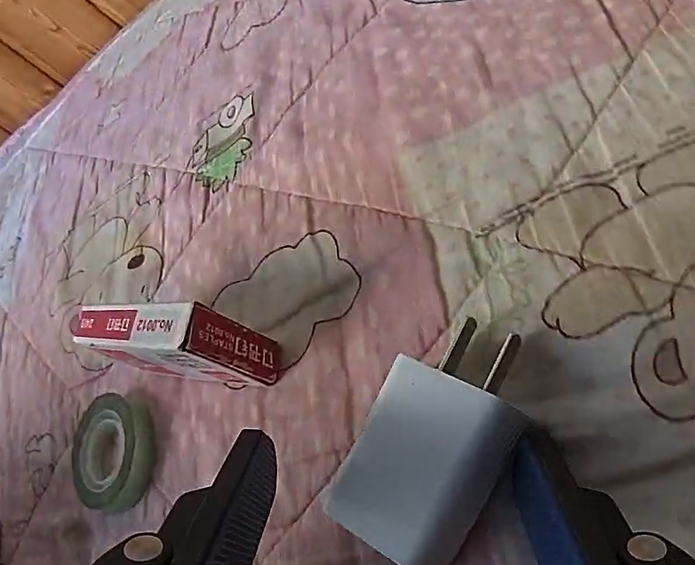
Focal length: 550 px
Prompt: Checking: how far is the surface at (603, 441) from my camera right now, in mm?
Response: That's 107 mm.

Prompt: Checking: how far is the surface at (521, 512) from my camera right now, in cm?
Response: Roughly 10.5 cm from the viewpoint.

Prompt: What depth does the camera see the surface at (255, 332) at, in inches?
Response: 6.4 in.

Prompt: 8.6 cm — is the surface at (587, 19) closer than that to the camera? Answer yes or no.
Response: no

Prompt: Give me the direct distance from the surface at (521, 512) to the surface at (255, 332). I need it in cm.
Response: Approximately 9.3 cm.

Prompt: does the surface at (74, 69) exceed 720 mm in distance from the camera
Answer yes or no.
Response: no

